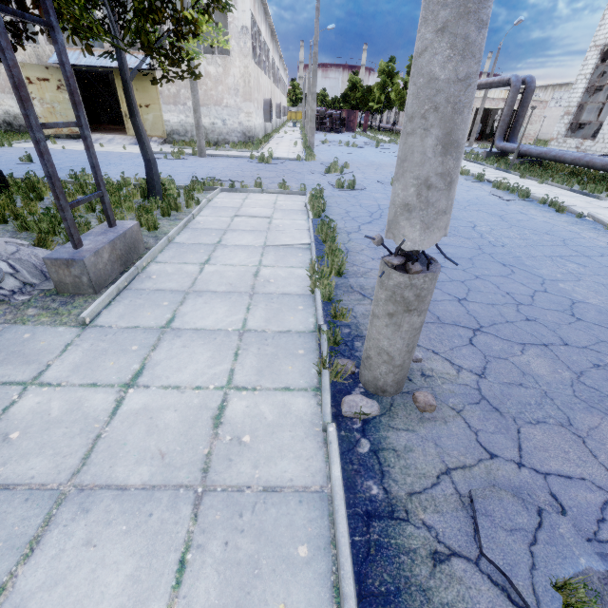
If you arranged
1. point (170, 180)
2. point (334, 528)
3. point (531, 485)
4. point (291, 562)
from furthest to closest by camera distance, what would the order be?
point (170, 180), point (531, 485), point (334, 528), point (291, 562)

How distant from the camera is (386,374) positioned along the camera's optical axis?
3037 millimetres

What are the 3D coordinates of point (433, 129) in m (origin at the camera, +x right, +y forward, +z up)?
(0.90, 2.12, 1.21)

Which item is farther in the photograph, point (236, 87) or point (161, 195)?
point (236, 87)

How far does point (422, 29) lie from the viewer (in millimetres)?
2021

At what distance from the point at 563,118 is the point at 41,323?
103 feet

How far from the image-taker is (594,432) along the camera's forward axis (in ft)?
9.62

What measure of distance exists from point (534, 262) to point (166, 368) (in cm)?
731

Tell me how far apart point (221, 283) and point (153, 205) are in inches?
172

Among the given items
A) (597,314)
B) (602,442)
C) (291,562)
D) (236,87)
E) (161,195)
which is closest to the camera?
(291,562)

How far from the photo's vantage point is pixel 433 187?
2.25 m

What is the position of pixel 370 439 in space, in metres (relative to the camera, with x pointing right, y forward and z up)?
(0.60, 2.76, -1.23)

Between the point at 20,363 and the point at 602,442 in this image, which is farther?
the point at 20,363

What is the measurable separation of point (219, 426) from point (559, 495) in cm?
286

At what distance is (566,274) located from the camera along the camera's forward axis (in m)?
6.05

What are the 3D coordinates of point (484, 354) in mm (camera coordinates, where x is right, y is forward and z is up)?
(2272, 3836, -641)

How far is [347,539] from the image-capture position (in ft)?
6.51

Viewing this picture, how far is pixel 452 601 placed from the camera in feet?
6.09

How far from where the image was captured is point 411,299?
259cm

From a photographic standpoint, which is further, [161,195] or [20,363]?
[161,195]

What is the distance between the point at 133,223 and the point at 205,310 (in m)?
2.64

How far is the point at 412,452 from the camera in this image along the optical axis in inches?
105

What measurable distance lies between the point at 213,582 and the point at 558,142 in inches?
1221
